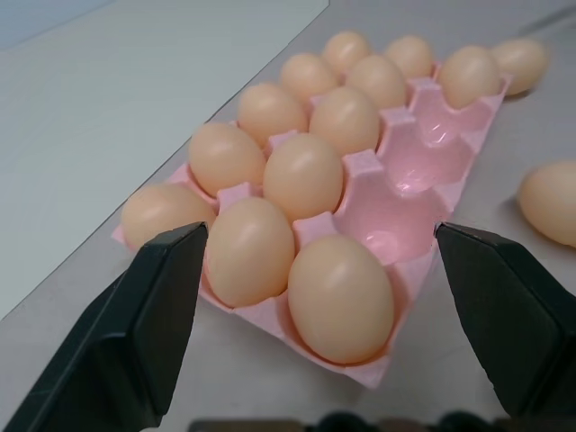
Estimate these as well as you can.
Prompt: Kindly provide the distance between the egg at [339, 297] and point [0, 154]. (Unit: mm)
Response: 326 mm.

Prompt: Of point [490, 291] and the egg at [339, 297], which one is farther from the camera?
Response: The egg at [339, 297].

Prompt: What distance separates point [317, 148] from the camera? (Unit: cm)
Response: 16.6 cm.

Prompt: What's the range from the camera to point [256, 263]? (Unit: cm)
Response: 13.9 cm.

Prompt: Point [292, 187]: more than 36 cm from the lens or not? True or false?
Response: False.

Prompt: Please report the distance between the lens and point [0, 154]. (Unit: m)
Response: 0.296 m.

